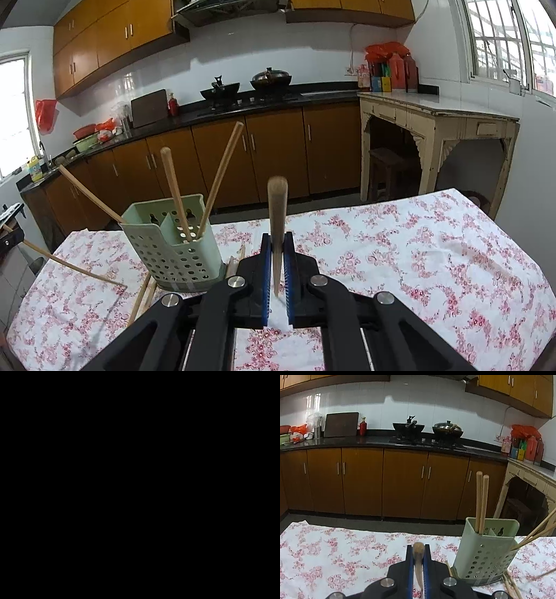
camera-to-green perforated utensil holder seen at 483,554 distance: 0.28 m.
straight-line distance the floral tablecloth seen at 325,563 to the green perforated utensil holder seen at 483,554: 0.35 m.
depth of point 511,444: 1.88 m.
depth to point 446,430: 1.53 m.
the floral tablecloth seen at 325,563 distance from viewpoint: 0.31 m.
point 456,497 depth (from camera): 1.59 m.
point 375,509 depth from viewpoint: 1.57 m.
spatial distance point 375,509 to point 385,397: 1.28 m.
